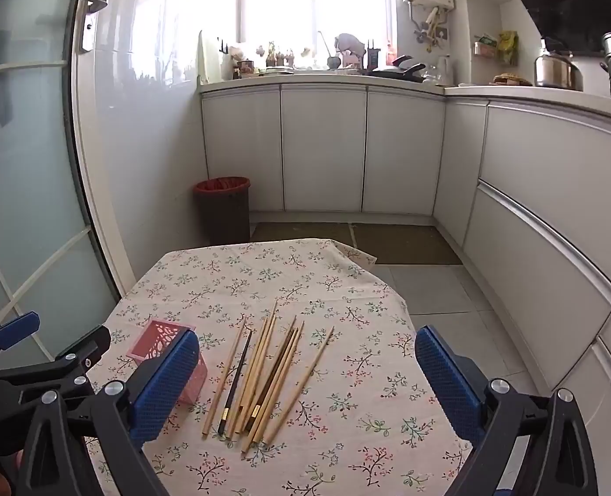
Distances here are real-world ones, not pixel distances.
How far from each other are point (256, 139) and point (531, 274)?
1.26m

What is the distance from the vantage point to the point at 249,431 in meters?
0.29

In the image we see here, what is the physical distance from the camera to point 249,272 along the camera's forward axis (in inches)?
24.06

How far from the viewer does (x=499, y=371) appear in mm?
587

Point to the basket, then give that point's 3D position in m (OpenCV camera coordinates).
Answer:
(159,339), at (-0.217, 0.134, 0.342)

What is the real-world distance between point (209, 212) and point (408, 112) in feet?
3.41

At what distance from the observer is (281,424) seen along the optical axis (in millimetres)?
302

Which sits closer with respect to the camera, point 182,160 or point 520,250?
point 520,250

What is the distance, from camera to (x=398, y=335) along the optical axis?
17.23 inches

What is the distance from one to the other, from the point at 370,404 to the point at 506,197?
788 mm

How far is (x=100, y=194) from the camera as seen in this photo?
46.4cm

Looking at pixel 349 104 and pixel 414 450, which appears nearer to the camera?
pixel 414 450

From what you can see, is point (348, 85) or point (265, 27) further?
point (265, 27)

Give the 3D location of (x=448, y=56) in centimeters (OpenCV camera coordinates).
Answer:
(92.6, -126.6, 124.5)

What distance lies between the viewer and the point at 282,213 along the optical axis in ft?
4.68

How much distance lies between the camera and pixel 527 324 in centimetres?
58.2

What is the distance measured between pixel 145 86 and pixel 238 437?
1.01 meters

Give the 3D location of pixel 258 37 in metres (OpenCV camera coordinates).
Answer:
(-0.331, -1.490, 1.455)
